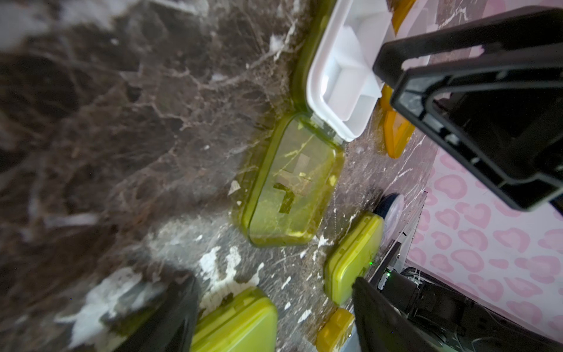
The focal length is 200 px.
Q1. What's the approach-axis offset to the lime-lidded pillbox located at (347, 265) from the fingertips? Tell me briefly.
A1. The axial distance from the jaws to the lime-lidded pillbox located at (347, 265) is 75 mm.

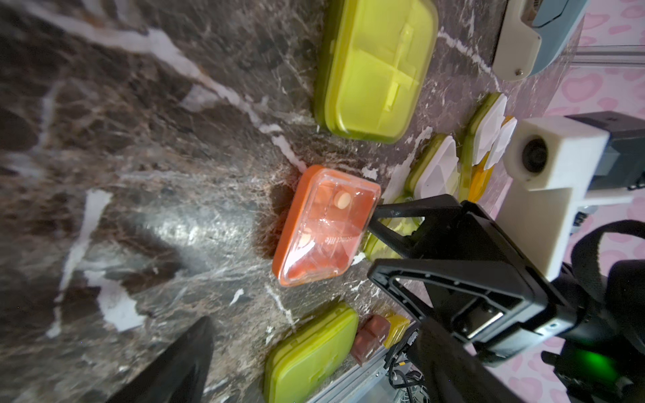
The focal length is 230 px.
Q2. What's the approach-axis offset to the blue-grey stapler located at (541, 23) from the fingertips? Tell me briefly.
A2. The axial distance from the jaws to the blue-grey stapler located at (541, 23) is 190 mm.

